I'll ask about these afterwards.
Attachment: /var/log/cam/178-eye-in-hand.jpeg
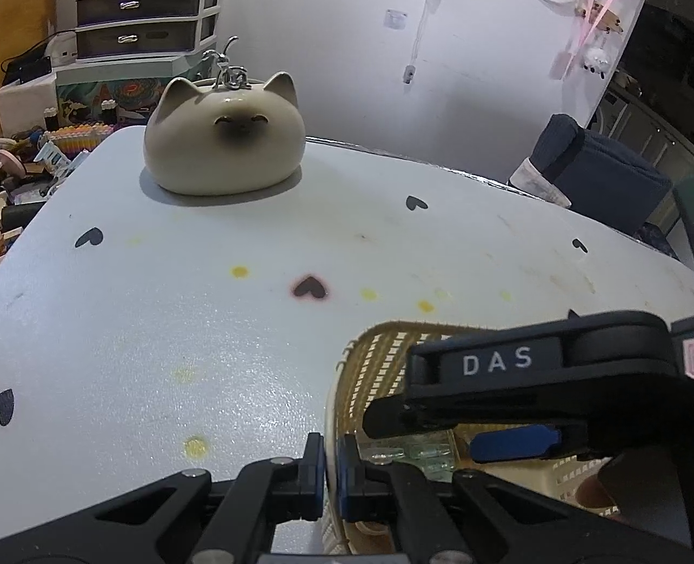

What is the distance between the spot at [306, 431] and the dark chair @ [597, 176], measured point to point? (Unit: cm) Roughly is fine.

About 83 centimeters.

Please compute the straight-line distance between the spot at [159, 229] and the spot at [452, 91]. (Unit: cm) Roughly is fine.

The distance is about 101 centimeters.

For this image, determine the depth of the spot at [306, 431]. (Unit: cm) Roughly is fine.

25 centimeters, roughly.

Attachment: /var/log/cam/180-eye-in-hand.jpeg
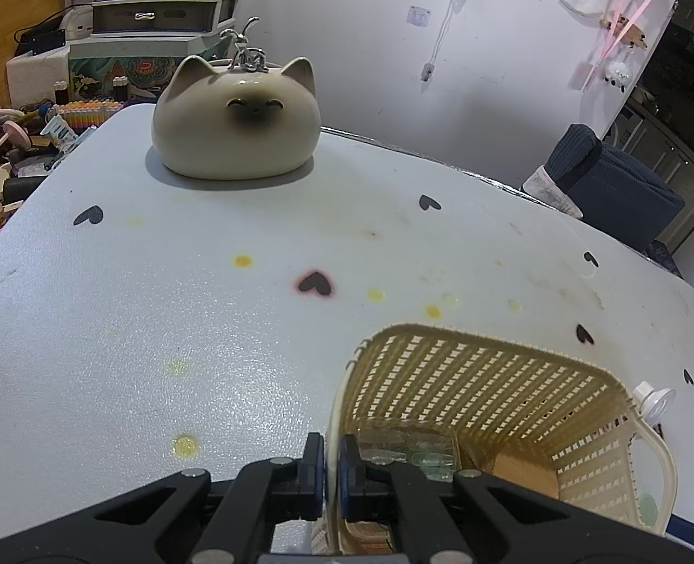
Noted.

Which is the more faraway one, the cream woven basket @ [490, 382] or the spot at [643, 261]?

My answer is the spot at [643, 261].

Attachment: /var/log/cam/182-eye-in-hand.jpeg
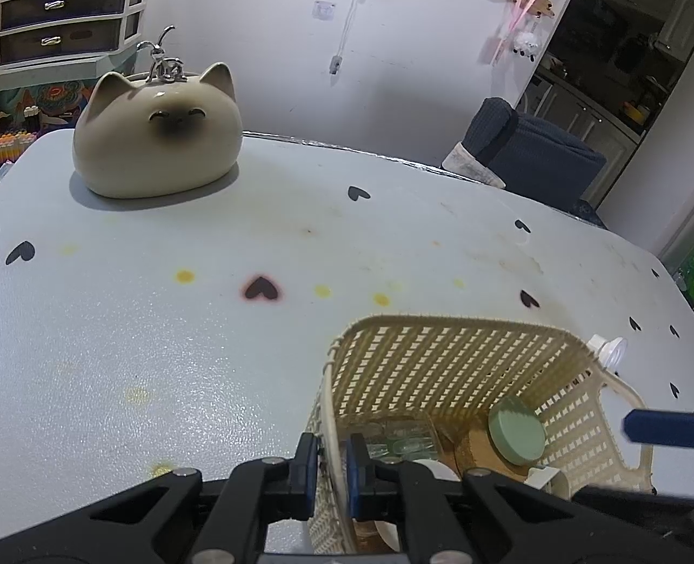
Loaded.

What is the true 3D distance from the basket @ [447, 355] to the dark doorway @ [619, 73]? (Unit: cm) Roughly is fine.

286 centimeters

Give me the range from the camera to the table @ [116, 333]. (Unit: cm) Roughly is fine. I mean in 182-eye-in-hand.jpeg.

Roughly 25 centimeters from the viewpoint.

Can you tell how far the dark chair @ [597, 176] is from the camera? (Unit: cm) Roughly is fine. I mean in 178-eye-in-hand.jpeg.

The camera is 74 centimeters from the dark chair @ [597, 176].

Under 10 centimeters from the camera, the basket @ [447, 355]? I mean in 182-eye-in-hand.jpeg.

no

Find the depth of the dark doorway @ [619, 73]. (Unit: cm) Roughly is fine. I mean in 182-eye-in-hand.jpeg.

About 194 centimeters.

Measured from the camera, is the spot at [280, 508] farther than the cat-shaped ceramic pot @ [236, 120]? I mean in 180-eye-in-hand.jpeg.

no

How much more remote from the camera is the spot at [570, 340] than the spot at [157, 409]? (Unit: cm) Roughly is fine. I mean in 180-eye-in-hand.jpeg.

Around 15 centimeters, I think.

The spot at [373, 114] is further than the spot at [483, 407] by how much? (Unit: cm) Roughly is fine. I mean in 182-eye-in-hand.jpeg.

The gap is 90 centimeters.

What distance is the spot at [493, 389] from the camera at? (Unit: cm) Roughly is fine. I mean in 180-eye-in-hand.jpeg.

Its depth is about 21 centimeters.

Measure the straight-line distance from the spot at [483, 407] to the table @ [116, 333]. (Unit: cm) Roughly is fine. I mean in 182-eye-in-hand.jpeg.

The distance is about 26 centimeters.

